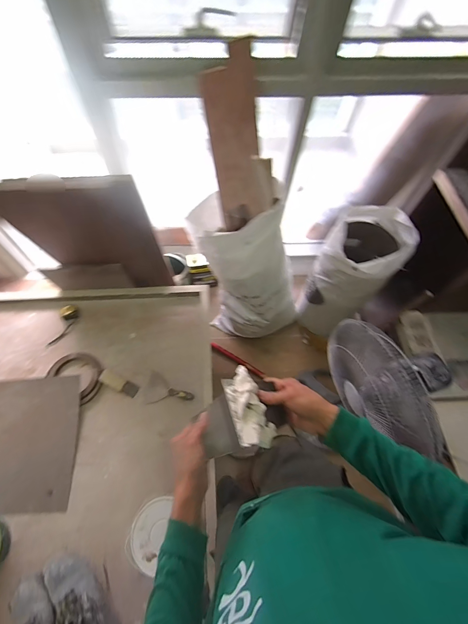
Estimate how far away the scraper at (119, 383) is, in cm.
118.3
